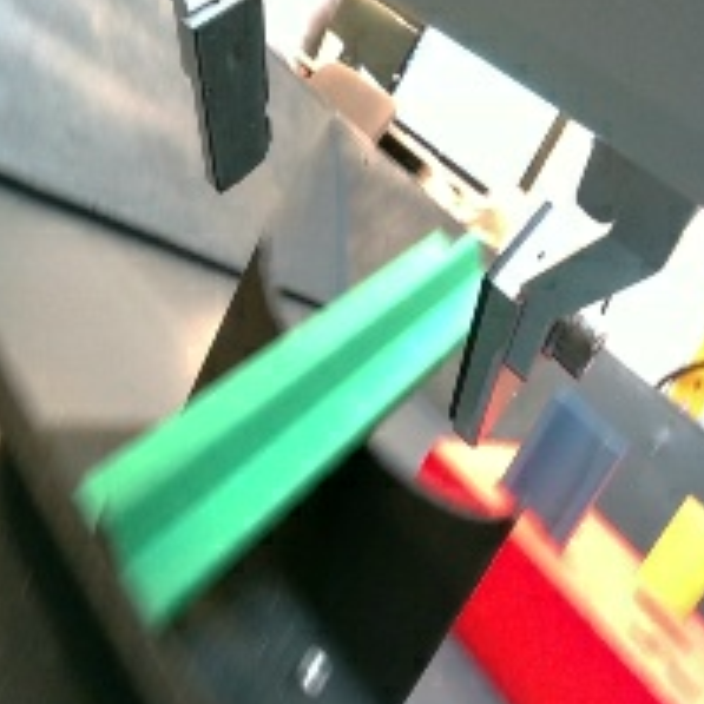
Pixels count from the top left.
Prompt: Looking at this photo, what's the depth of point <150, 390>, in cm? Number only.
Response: 24.4

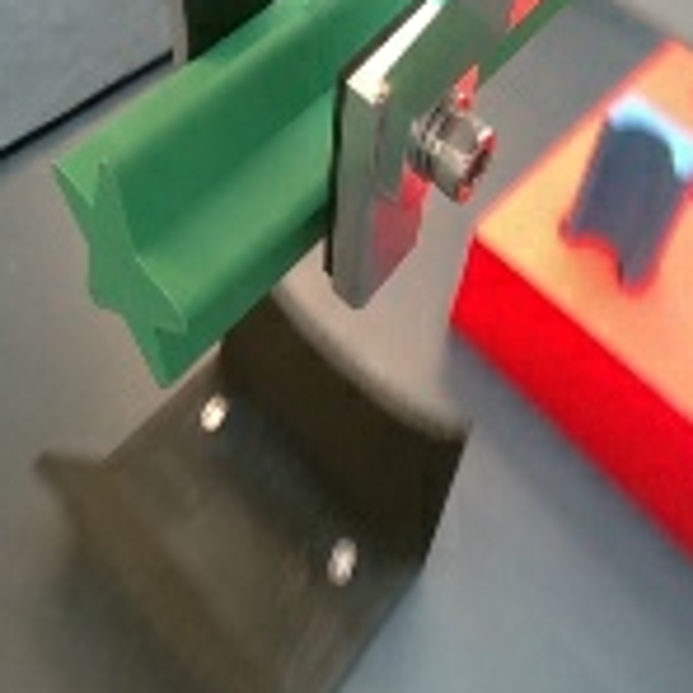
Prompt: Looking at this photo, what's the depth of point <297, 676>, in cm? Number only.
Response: 27.5

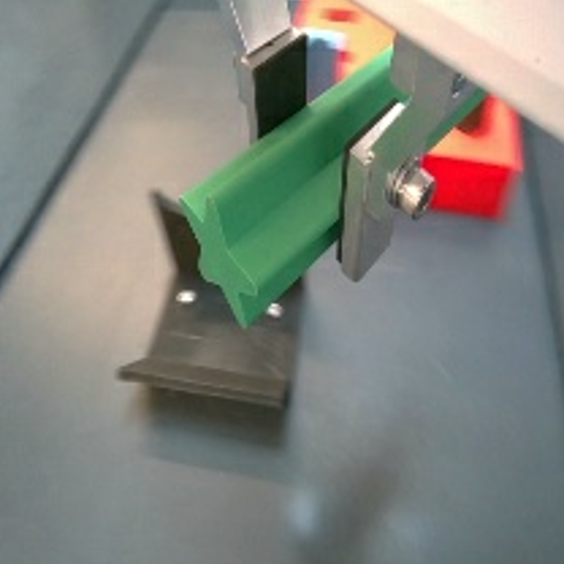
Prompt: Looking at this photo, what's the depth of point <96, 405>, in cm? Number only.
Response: 33.3

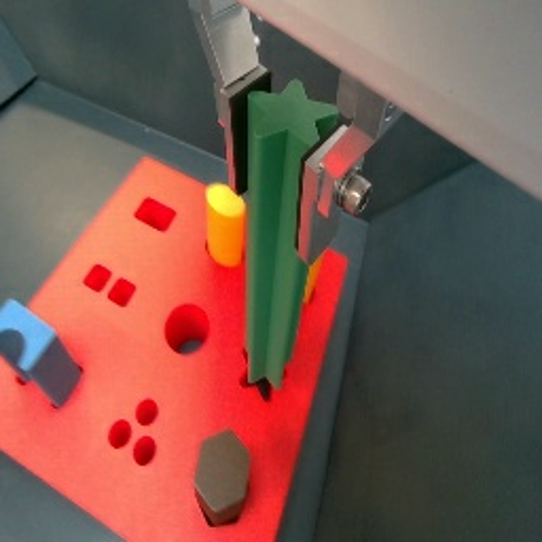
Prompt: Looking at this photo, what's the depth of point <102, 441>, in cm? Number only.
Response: 22.5

